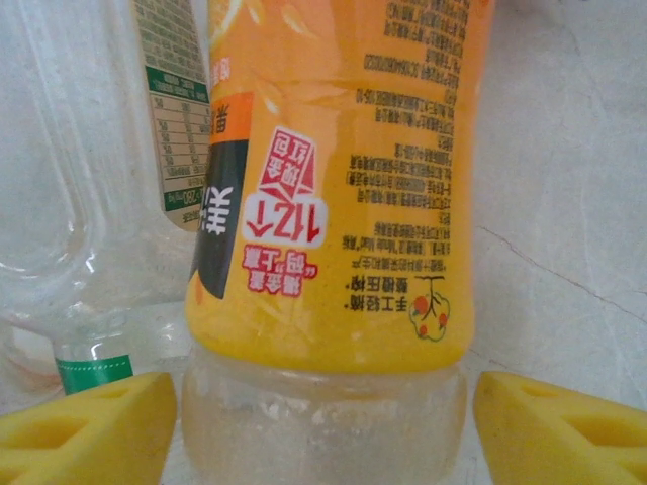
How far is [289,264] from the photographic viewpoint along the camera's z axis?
6.4 cm

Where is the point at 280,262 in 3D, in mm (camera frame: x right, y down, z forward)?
(-6, 3, 64)

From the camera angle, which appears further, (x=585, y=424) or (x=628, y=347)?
(x=628, y=347)

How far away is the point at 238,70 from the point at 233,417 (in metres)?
0.058

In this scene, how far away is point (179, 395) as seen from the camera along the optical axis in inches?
3.63

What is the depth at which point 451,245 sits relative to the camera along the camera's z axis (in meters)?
0.065

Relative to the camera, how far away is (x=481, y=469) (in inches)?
4.72

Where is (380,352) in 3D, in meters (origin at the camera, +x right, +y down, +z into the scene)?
(0.009, 0.017, 0.061)

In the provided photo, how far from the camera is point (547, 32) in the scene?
0.106 meters

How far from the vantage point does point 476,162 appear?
113 millimetres

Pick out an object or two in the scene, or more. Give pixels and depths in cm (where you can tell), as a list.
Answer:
- orange bottle (334, 202): 6.1 cm
- clear bottle (71, 202)

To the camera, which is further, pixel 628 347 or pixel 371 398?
pixel 628 347

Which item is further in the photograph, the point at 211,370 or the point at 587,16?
the point at 587,16

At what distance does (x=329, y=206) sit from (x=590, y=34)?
3.80 inches

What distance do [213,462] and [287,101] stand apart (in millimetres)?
63

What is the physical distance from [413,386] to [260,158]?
4.5 cm

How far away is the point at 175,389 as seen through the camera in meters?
0.094

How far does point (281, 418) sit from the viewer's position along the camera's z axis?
0.065m
